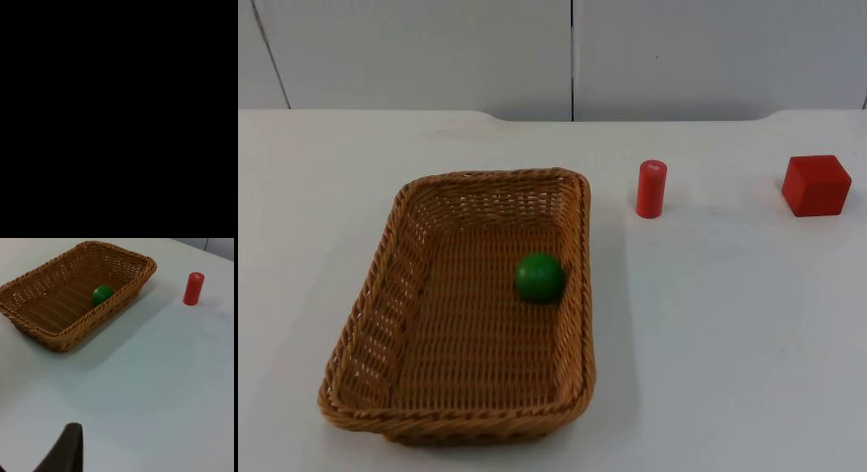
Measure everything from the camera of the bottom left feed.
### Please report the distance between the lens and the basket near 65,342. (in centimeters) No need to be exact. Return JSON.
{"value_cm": 48}

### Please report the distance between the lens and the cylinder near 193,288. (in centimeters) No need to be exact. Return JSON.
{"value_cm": 58}

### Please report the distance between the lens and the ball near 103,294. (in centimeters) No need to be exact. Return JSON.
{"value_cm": 56}

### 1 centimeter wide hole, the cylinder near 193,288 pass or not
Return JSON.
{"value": false}

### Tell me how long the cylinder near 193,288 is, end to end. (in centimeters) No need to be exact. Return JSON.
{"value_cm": 7}

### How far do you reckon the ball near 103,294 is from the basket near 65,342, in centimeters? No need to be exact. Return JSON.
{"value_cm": 14}

